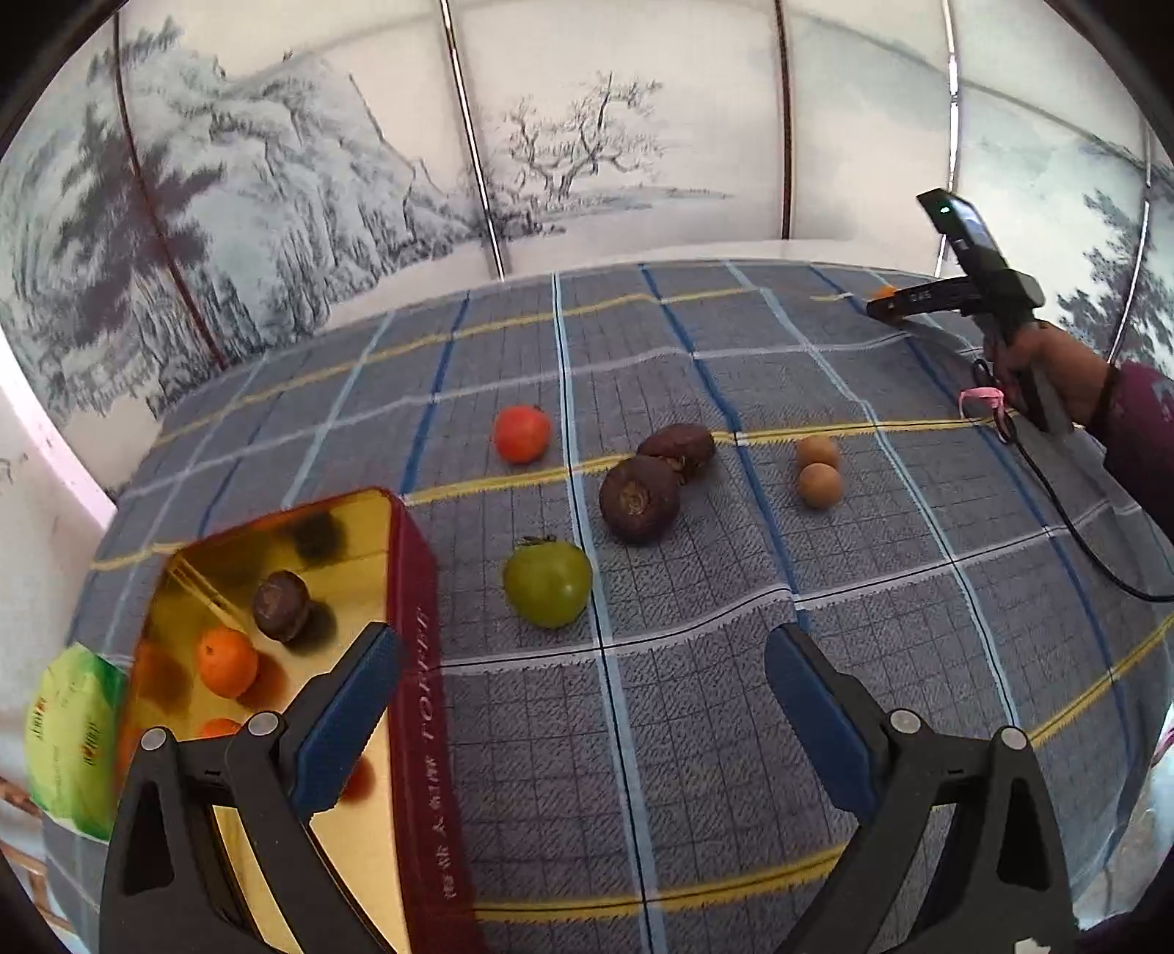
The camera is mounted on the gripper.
Query: To touch the dark brown round fruit near x=280, y=606 and then the red-orange round fruit near x=522, y=435, should the gripper travel to the right or left?
Result: right
Query: A horizontal scan of the image sees the red-orange round fruit near x=522, y=435 before the small orange fruit near x=224, y=662. At which edge, left or right, does the scan finish?
Result: left
Query: Does the dark brown round fruit near x=280, y=606 lie within pixel columns 0 to width / 2?
Result: yes
Query: To bring the camera into contact with one of the red-orange round fruit near x=522, y=435 or the small orange fruit near x=224, y=662, which needs more travel?
Result: the red-orange round fruit
